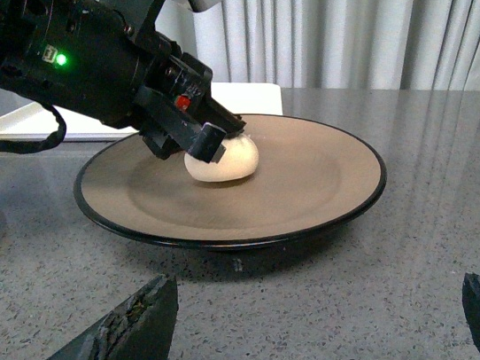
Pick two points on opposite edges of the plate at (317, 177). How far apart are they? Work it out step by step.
Real size ~ 20.5 cm
Edges: (83, 211), (381, 158)
Apparent size = sqrt((381 - 83)**2 + (211 - 158)**2) = 303 px
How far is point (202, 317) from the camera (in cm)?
19.6
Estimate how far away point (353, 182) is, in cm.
25.2
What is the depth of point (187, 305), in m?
0.20
